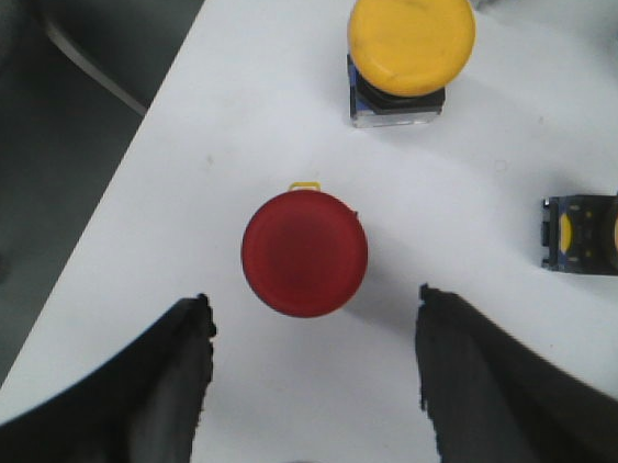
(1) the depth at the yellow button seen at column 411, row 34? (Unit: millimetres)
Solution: 159 millimetres, roughly.
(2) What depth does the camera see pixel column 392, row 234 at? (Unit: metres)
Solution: Maybe 0.232 metres.
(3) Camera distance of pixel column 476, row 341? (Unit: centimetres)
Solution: Approximately 9.5 centimetres.
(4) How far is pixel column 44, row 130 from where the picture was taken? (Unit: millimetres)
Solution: Close to 1009 millimetres.
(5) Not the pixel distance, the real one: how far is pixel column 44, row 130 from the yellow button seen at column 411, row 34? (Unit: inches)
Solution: About 39.7 inches apart.
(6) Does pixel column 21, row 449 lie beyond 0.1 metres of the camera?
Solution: no
